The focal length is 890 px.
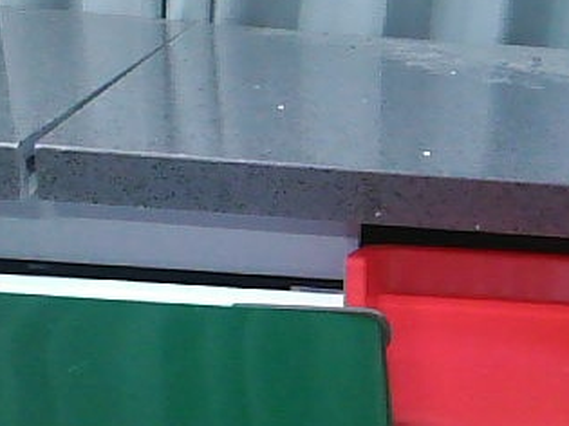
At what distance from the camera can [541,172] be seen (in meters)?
0.60

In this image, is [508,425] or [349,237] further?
[349,237]

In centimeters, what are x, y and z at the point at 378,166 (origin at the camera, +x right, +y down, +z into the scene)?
(6.3, -3.1, 59.7)

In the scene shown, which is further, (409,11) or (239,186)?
(409,11)

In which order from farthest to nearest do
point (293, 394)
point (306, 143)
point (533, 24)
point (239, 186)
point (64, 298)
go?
point (533, 24) > point (306, 143) > point (239, 186) > point (64, 298) > point (293, 394)

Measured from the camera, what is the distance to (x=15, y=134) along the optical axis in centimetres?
62.9

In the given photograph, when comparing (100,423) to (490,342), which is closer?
(100,423)

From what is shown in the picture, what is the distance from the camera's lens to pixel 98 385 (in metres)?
0.37

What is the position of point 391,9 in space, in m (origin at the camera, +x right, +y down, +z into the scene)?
(0.144, -0.273, 1.214)

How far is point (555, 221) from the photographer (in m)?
0.59

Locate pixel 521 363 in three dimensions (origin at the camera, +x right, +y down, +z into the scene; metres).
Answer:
(0.145, 0.093, 0.534)

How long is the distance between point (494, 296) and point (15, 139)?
0.34 m

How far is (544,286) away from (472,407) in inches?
6.09

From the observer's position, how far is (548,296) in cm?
60.9

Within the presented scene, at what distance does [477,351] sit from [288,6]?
2.622 ft

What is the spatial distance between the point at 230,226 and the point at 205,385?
0.26 meters

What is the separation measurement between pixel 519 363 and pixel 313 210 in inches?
6.70

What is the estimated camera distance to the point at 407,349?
0.55m

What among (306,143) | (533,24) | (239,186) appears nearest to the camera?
(239,186)

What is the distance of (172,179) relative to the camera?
60.3 cm

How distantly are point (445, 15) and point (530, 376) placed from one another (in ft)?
2.57

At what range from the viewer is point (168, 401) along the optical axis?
360mm

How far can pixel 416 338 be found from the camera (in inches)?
22.11
